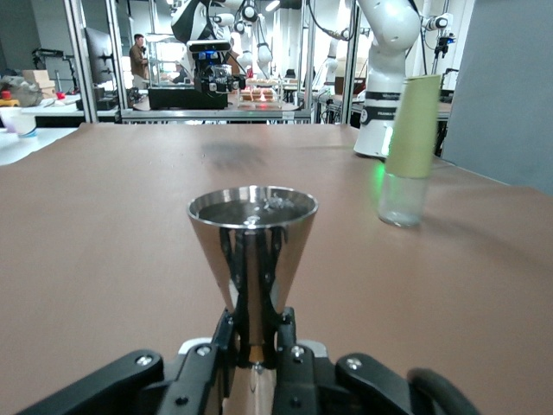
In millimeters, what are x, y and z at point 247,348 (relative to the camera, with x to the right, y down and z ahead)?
(-13, 55, 134)

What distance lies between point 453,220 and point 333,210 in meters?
0.21

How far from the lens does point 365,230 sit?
54.2 cm

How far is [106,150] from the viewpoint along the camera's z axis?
1.00 meters

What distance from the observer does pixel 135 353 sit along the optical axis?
4.45 inches

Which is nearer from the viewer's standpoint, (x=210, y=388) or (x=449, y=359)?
(x=210, y=388)

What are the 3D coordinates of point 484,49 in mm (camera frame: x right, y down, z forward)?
(962, -757, 1556)

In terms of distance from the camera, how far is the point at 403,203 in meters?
0.55

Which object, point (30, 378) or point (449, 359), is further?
point (449, 359)

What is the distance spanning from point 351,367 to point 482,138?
1816 millimetres

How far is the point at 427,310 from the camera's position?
36.0cm

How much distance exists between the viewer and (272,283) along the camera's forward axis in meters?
0.12

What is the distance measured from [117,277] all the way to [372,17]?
2.717 feet

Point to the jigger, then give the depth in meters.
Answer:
[251, 251], 0.105 meters

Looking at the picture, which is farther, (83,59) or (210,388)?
(83,59)

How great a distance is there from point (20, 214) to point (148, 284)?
1.111 feet

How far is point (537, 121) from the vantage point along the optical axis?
1328mm

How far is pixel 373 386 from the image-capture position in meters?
0.10
